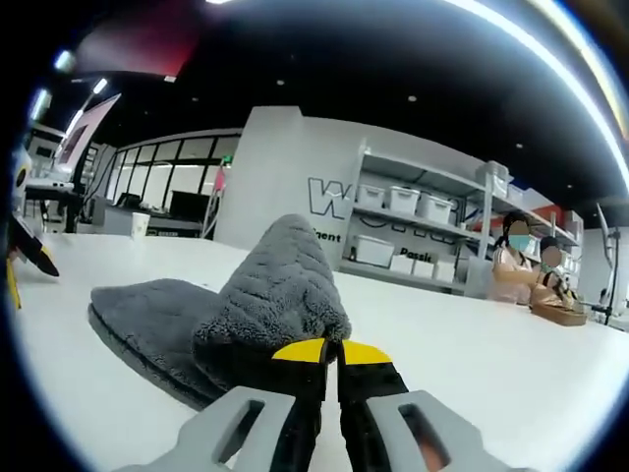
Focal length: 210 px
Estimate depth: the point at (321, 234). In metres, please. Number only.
2.60
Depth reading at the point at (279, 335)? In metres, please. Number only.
0.10
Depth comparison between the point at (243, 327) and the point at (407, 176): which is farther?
point at (407, 176)
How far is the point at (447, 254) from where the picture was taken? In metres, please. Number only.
2.45
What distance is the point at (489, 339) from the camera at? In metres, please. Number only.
0.29
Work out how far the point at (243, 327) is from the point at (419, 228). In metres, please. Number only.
2.67
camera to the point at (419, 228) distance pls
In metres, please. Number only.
2.46
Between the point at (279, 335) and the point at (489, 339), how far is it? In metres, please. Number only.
0.43
